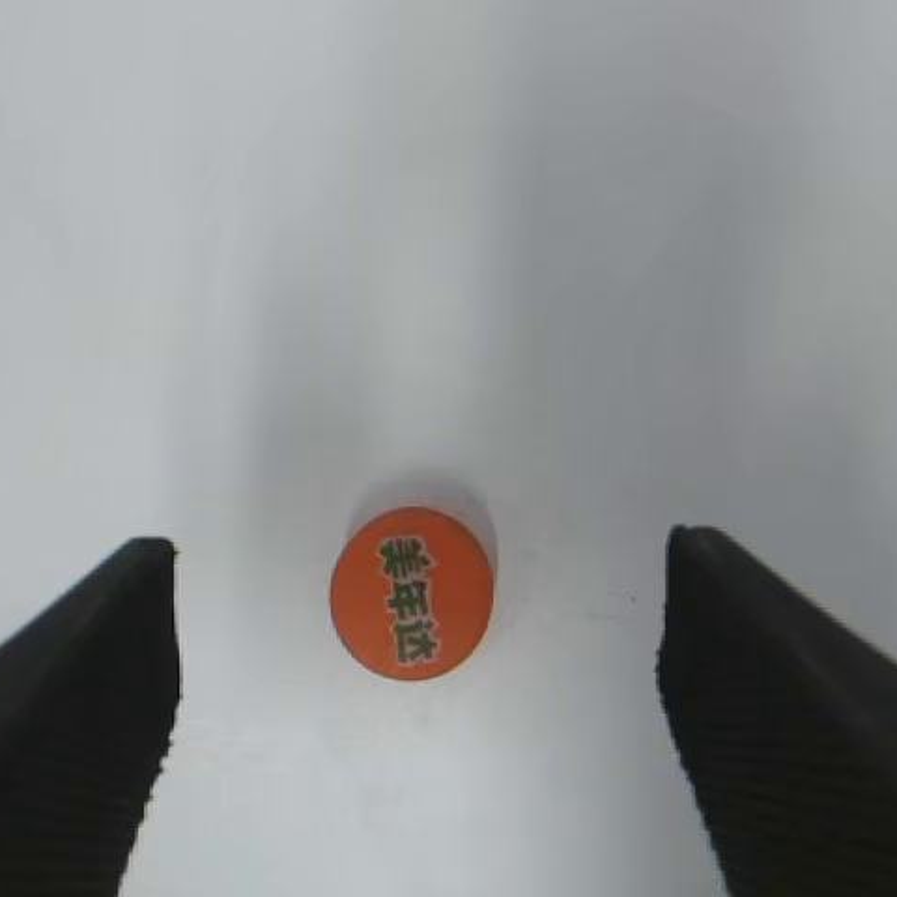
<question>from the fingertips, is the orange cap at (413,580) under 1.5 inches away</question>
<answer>Yep</answer>
